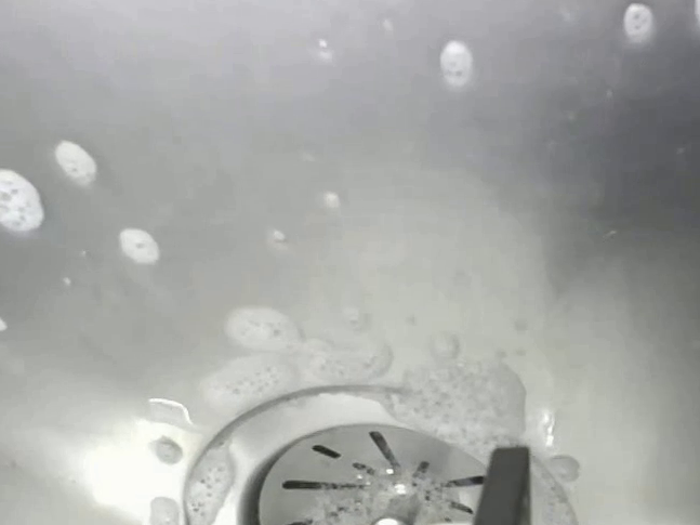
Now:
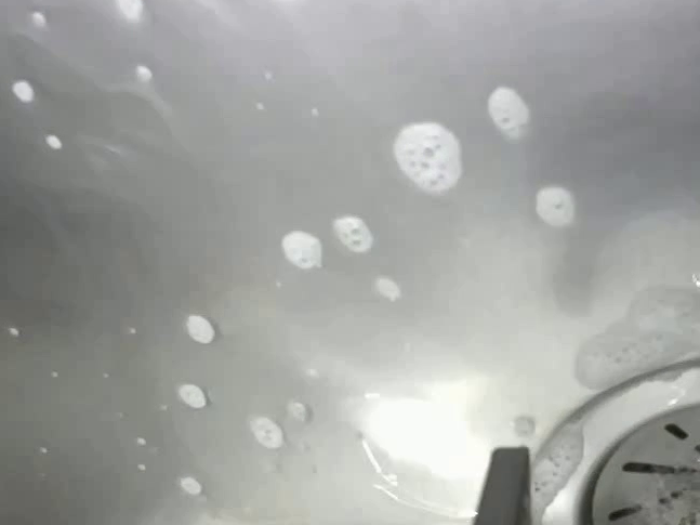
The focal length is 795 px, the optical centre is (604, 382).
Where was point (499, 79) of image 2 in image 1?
[60, 131]
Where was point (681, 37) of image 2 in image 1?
[219, 97]
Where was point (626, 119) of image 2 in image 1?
[190, 169]
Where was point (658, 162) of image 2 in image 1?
[229, 209]
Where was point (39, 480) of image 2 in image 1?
out of view
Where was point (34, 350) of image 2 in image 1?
out of view
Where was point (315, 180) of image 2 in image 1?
out of view
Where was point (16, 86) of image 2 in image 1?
out of view
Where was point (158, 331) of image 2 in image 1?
out of view
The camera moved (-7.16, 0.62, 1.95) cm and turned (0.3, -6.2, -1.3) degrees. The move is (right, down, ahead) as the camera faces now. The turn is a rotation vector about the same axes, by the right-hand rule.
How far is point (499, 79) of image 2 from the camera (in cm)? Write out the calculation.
Match in image 1: (60, 131)
Lens distortion: small
Without the rotation = (60, 131) rotated by (-0.3, 6.2, 1.3) degrees = (184, 141)
Shift in x = 184 - 499 = -315 px
Pixels from centre = 184 - 604 = -420 px
Depth = (focal length * move right - pixels from centre * move ahead) / shift = (795 * (-7.16) - (-420) * 1.95) / (-315) = (-5692.2 - (-819)) / (-315) = -4873.2 / (-315) = 15.5 cm
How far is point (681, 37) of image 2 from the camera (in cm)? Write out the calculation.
Match in image 1: (219, 97)
Lens distortion: small
Without the rotation = (219, 97) rotated by (-0.3, 6.2, 1.3) degrees = (327, 107)
Shift in x = 327 - 681 = -354 px
Pixels from centre = 327 - 604 = -277 px
Depth = (focal length * move right - pixels from centre * move ahead) / shift = (795 * (-7.16) - (-277) * 1.95) / (-354) = (-5692.2 - (-540.15)) / (-354) = -5152.05 / (-354) = 14.6 cm
